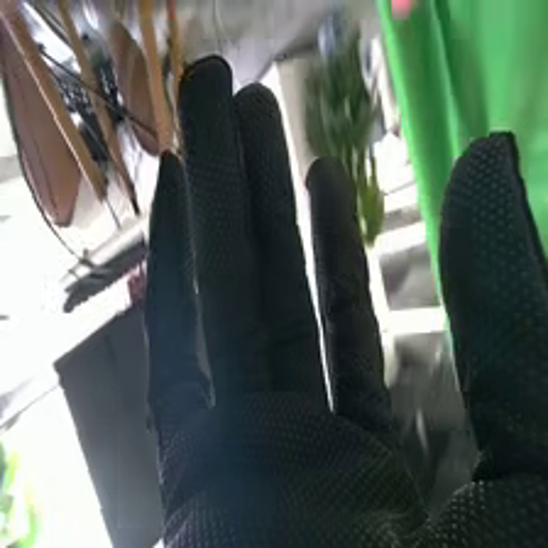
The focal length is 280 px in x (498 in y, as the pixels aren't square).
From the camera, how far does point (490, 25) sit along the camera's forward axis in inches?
41.39

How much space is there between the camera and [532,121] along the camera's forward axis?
105.5 cm

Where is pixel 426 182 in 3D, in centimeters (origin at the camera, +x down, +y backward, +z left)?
(-24.2, -132.0, -72.1)

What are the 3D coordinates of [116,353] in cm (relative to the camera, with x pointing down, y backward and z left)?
(11.7, -70.1, 41.0)

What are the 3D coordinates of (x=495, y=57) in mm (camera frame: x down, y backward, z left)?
(-471, -1069, -853)

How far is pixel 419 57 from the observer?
4.020 feet

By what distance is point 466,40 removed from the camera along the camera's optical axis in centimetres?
112.0

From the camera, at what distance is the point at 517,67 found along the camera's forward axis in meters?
1.03

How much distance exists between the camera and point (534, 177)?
1111 millimetres

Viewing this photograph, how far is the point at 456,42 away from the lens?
45.15 inches

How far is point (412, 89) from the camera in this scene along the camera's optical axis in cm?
126.1

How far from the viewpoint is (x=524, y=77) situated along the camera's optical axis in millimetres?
1026
